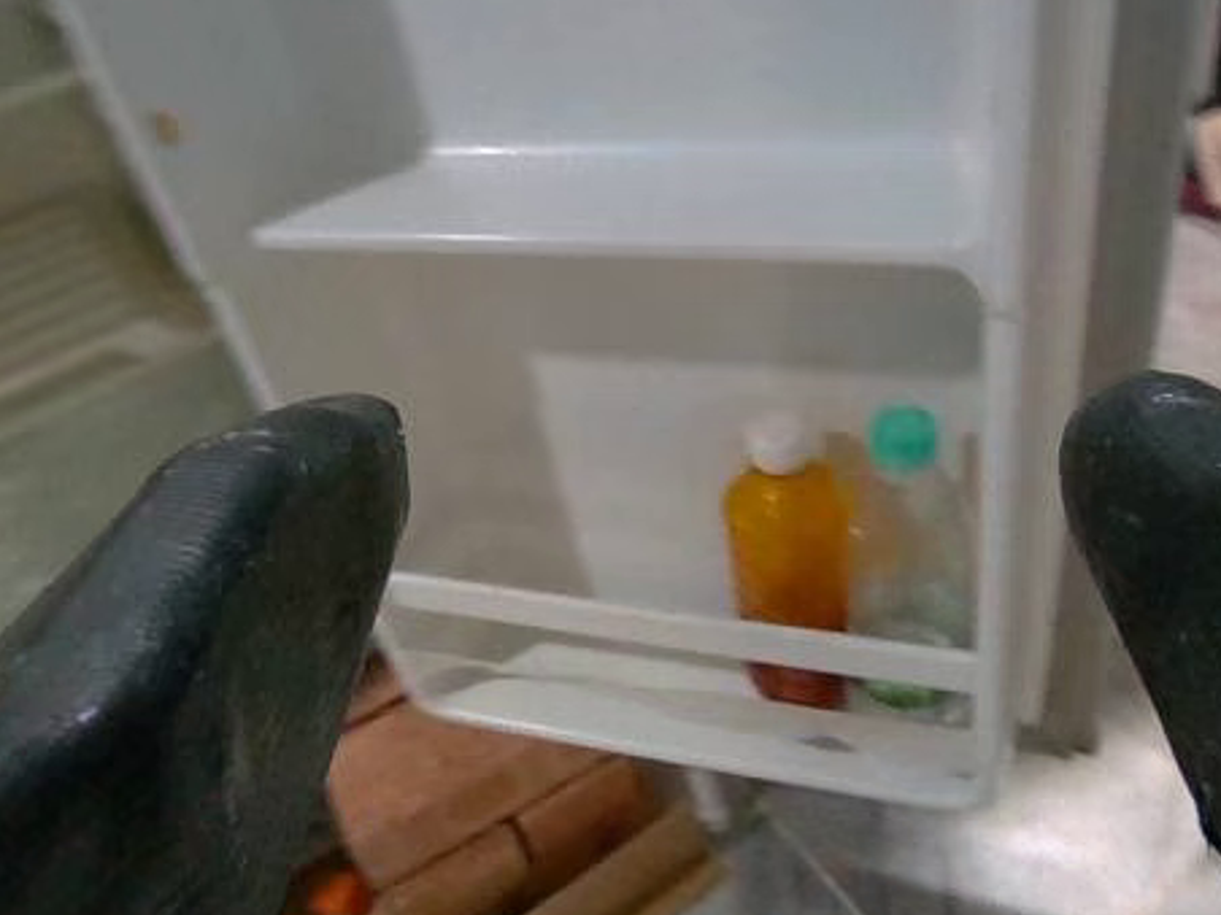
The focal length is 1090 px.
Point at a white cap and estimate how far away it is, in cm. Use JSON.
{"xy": [779, 441], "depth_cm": 51.5}
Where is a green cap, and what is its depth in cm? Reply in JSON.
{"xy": [906, 430], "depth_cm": 47.9}
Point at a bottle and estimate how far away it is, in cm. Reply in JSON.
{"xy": [787, 508], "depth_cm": 52.3}
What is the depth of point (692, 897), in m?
0.86
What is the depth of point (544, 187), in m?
0.46
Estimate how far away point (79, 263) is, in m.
0.78
